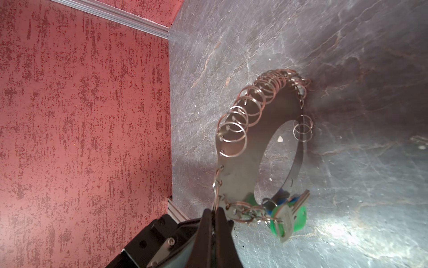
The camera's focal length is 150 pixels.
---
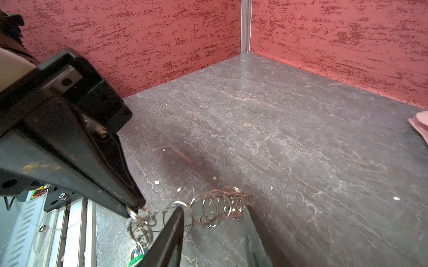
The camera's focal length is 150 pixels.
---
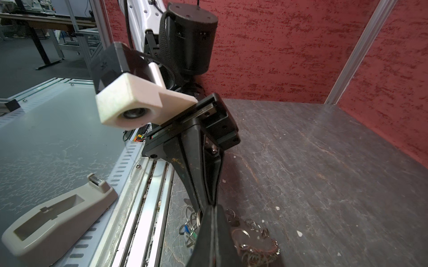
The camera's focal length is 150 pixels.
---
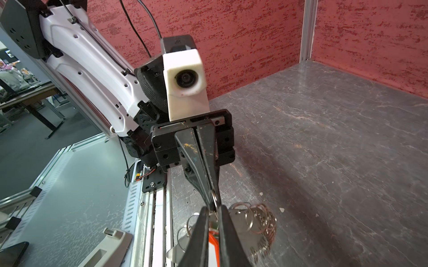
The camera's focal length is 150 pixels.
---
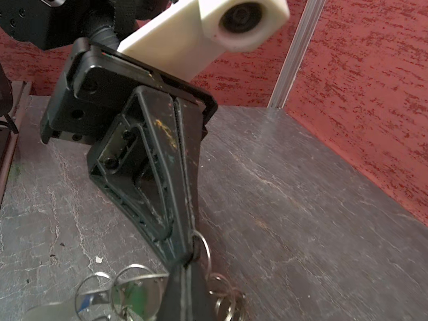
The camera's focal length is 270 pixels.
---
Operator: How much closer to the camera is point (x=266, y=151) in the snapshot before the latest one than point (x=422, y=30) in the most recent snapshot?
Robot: 16.8cm
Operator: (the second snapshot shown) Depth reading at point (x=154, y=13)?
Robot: roughly 54.0cm
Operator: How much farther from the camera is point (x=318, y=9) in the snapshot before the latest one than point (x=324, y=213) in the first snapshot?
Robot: 44.0cm
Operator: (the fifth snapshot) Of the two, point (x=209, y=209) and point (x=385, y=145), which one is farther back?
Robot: point (x=385, y=145)
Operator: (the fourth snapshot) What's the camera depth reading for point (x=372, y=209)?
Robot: roughly 26.6cm
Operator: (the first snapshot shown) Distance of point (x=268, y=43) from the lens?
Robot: roughly 24.7cm
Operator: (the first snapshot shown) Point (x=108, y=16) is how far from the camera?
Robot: roughly 60.0cm
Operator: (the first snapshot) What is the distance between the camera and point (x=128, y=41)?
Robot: roughly 64.5cm
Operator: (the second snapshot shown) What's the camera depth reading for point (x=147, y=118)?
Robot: roughly 45.2cm
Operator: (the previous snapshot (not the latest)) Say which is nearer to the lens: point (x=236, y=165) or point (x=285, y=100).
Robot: point (x=236, y=165)
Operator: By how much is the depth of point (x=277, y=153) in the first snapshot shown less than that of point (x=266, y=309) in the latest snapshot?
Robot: 11.1cm
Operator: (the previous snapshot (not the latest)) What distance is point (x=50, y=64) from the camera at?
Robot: roughly 29.2cm
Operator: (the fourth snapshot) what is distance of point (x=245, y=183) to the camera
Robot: roughly 36.7cm
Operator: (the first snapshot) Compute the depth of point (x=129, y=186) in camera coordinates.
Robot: roughly 60.9cm
